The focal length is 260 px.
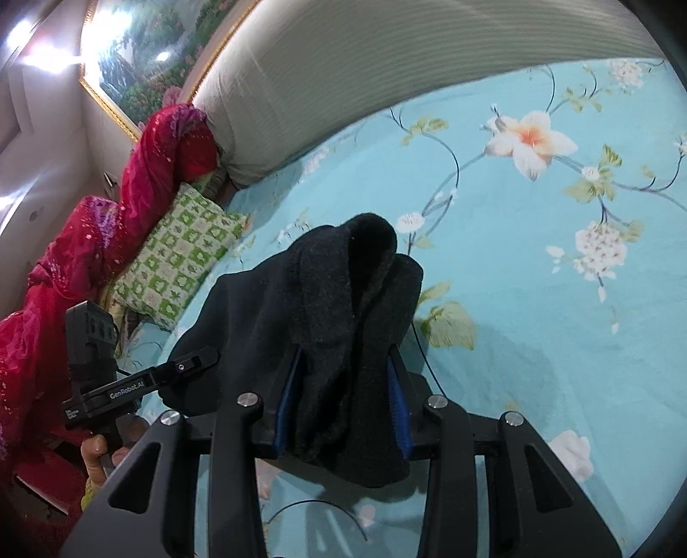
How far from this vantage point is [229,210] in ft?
2.32

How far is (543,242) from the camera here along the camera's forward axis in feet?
0.50

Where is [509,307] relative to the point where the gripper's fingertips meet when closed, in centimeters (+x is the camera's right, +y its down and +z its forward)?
(10.7, -2.0, 1.7)

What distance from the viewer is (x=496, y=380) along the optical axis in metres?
0.13

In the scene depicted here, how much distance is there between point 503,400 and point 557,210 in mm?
155

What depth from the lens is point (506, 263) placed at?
165 millimetres

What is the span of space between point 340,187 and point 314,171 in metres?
0.12

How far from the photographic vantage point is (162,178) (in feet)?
1.70

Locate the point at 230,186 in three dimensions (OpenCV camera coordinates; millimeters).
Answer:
(-359, -313, 763)

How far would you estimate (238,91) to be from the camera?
0.43 meters

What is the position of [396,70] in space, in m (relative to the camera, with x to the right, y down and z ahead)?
(0.086, -0.337, 0.313)

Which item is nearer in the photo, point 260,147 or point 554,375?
point 554,375

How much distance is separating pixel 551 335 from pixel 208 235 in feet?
2.12

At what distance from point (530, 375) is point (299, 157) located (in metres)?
0.58

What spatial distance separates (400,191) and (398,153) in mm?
76

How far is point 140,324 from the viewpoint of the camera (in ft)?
1.71

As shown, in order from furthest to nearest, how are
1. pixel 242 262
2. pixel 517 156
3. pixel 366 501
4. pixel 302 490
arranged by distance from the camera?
1. pixel 242 262
2. pixel 517 156
3. pixel 302 490
4. pixel 366 501

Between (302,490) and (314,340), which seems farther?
(302,490)

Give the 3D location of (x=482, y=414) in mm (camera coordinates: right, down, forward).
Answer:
(79, 74, 120)

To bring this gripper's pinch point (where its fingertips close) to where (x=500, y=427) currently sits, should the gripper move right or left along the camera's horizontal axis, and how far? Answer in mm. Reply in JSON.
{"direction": "right", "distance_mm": 48}

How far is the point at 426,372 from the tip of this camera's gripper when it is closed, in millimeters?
63

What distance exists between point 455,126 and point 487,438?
1.102 feet

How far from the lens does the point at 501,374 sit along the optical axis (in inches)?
4.95

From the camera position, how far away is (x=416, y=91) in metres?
0.33

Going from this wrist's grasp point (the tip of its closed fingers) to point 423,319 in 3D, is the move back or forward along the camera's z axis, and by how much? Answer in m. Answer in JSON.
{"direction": "forward", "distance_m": 0.054}

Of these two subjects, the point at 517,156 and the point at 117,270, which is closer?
the point at 517,156

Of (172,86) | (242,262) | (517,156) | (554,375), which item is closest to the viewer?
(554,375)
